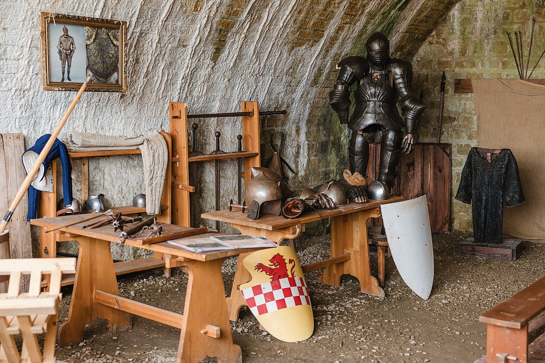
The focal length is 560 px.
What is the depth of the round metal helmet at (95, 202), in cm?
417.6
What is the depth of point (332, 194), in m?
3.852
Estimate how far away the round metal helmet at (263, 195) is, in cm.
349.6
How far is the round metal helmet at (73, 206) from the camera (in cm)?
402.7
